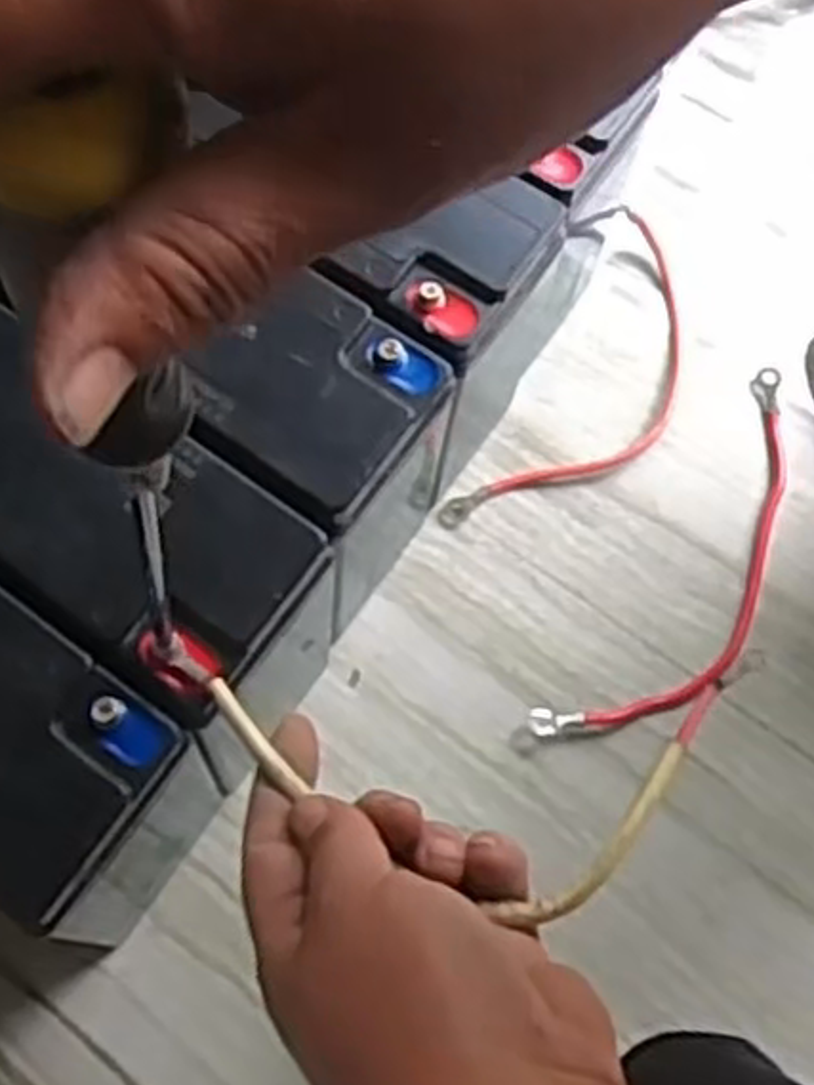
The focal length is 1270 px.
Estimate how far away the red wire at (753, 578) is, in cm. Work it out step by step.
Opposite edges: (780, 376), (535, 742)
True size ~ 20.4 cm
Size in pixels = sqrt((780 - 535)**2 + (742 - 376)**2) = 440 px
Distance = focal length * true size / size in pixels = 1270 * 20.4 / 440 = 58.9 cm
